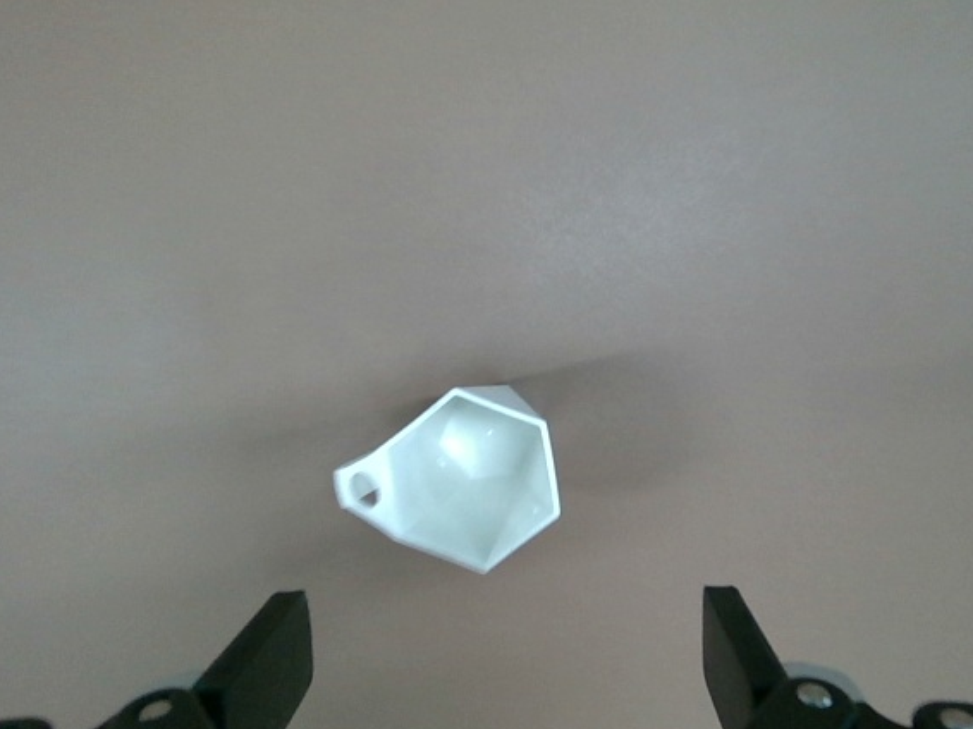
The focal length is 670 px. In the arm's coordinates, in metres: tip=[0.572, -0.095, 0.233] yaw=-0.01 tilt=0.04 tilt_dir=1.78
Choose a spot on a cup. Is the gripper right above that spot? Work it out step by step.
Cup: at (463, 478)
Spot straight below the gripper: (532, 432)
Offset right in the image ≈ -0.041 m
Offset up in the image ≈ -0.025 m
Image right, in the arm's axes = (cos(yaw), sin(yaw)) = (cos(-0.01), sin(-0.01)) = (1.000, -0.010)
Image up, in the arm's axes = (-sin(yaw), cos(yaw)) = (0.010, 1.000)
Move = offset right × image right + offset up × image up = -0.041 × (1.000, -0.010) + (-0.025) × (0.010, 1.000) = (-0.041, -0.025) m
New position = tip + move = (0.572, -0.095) + (-0.041, -0.025) = (0.531, -0.120) m
Distance to move = √((-0.041)² + (-0.025)²) = 0.048 m
Lined up (within 0.02 m)? 0.048 ≥ 0.02, so no
